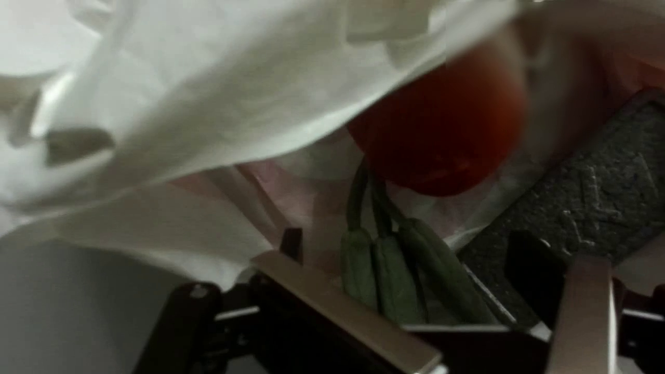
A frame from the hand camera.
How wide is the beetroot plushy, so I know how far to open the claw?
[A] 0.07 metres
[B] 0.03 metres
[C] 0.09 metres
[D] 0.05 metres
A
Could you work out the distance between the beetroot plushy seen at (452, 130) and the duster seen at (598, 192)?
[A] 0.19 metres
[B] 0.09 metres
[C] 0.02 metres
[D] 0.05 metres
B
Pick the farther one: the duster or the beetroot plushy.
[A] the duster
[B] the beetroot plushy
A
